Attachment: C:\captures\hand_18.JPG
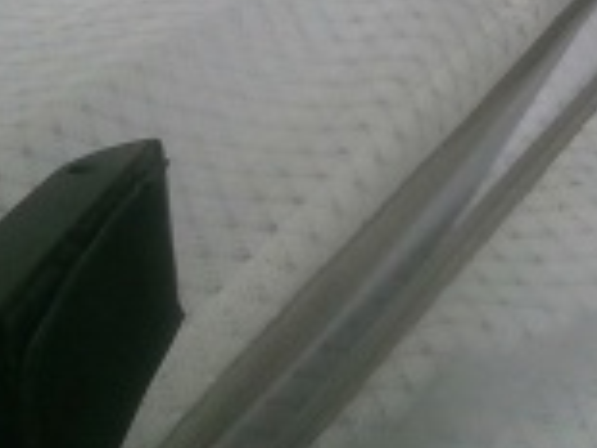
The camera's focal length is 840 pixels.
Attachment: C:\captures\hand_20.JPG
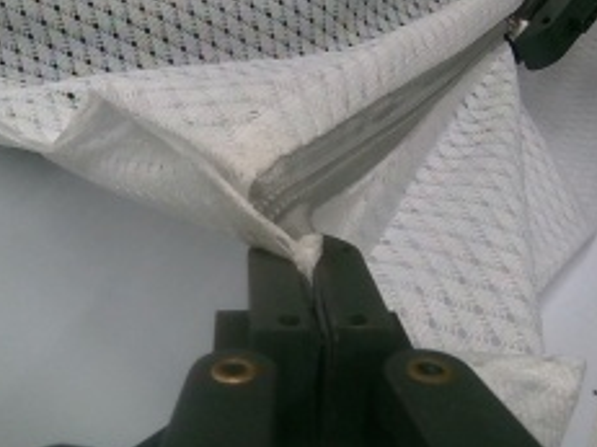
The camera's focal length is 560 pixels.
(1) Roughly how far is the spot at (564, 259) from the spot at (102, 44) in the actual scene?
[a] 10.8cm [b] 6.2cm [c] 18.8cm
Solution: c
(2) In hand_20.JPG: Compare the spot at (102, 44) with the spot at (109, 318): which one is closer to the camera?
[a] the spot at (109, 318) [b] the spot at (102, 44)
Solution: a
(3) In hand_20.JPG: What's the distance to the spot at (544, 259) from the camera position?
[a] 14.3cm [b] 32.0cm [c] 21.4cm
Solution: c
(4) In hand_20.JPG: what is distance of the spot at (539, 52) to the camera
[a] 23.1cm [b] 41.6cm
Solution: a
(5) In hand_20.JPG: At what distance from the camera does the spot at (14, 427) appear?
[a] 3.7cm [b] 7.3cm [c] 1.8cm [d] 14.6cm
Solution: d
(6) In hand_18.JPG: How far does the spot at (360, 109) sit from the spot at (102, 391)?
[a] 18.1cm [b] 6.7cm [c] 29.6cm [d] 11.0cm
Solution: d
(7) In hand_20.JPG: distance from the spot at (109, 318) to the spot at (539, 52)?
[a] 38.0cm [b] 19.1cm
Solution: b
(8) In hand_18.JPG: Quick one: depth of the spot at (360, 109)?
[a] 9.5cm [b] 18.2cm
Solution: b
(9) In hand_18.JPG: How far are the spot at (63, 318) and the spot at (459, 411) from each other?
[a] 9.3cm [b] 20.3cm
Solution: a
